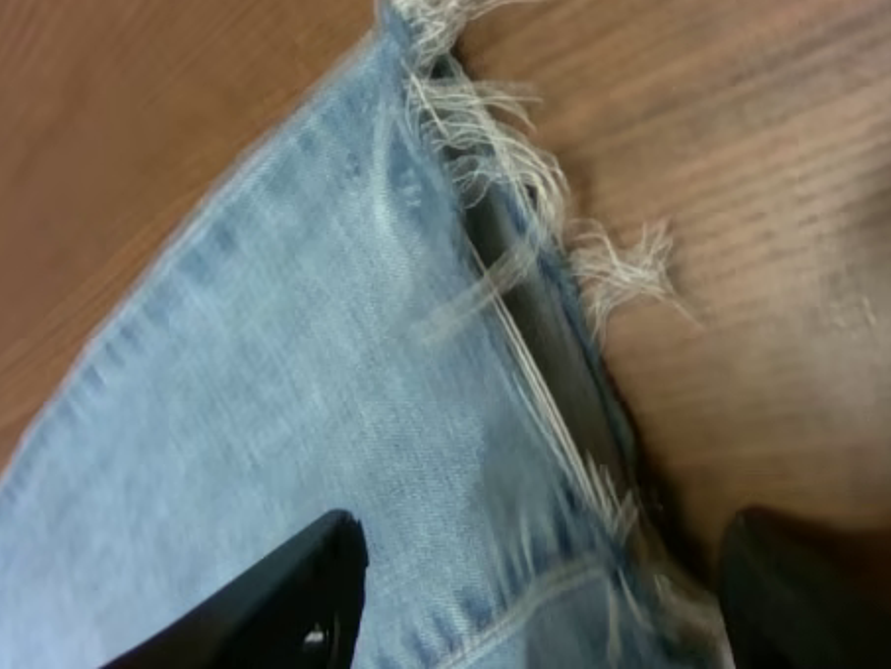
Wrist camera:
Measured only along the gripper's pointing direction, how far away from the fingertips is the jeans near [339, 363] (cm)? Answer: 5.3
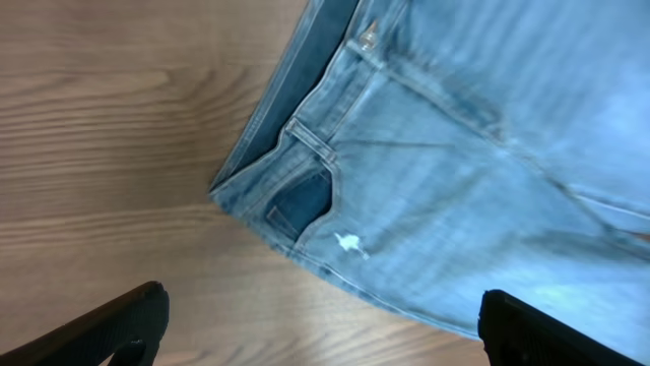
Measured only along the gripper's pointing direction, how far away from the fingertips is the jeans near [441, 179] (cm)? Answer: 23.9
